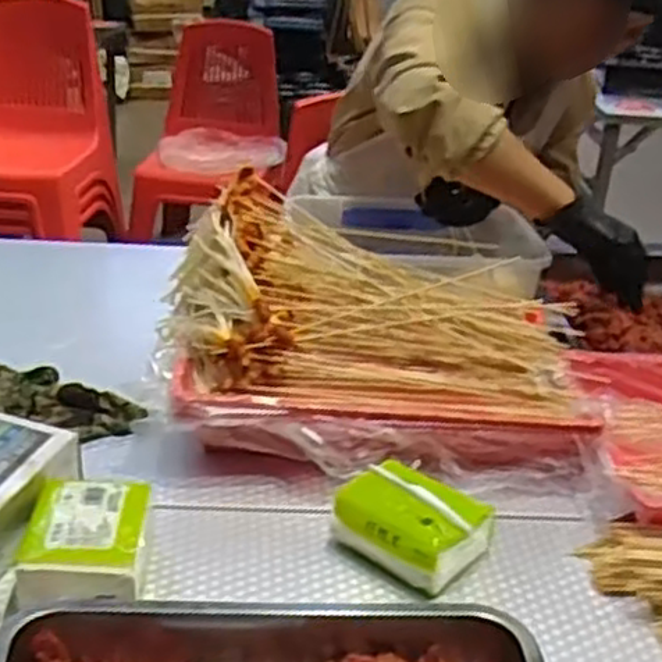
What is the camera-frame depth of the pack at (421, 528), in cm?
74.5
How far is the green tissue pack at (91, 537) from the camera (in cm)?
70.3
